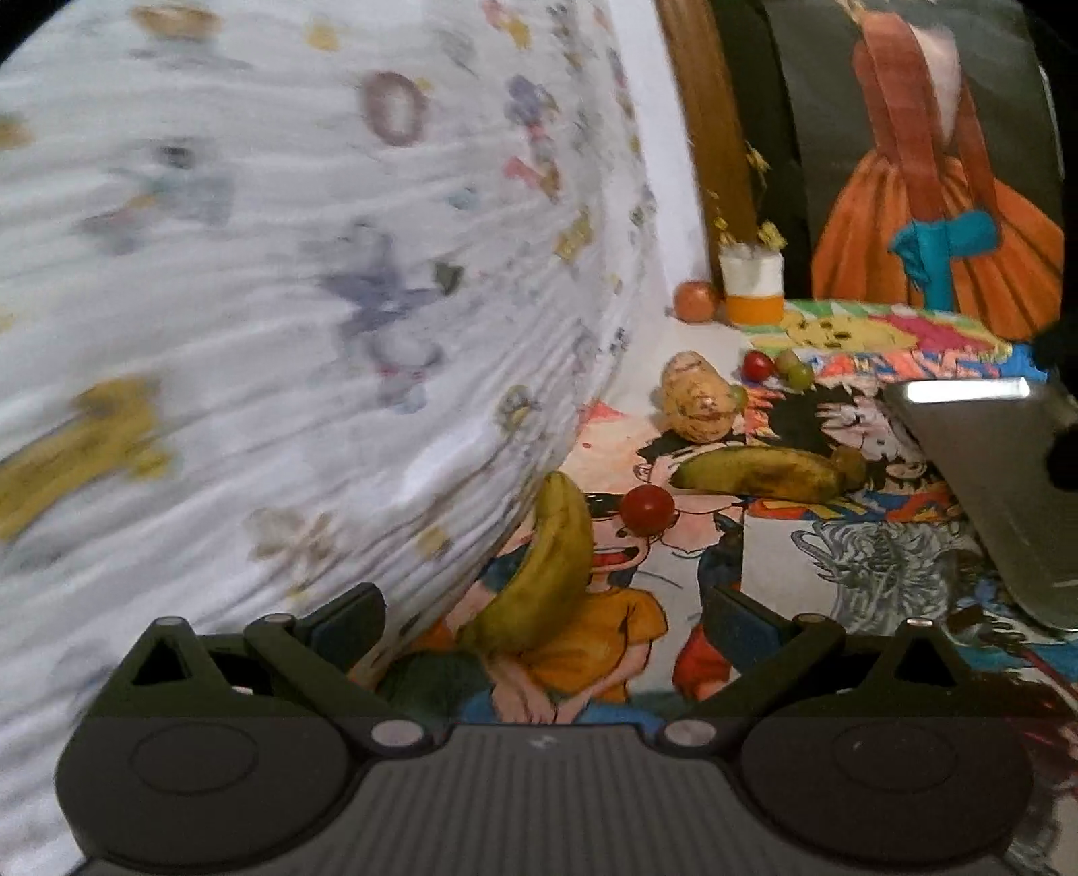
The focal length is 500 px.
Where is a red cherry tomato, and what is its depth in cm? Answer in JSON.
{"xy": [645, 509], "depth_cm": 27.9}
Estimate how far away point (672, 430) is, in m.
0.398
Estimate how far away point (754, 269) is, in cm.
55.6
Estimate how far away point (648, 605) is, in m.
0.235
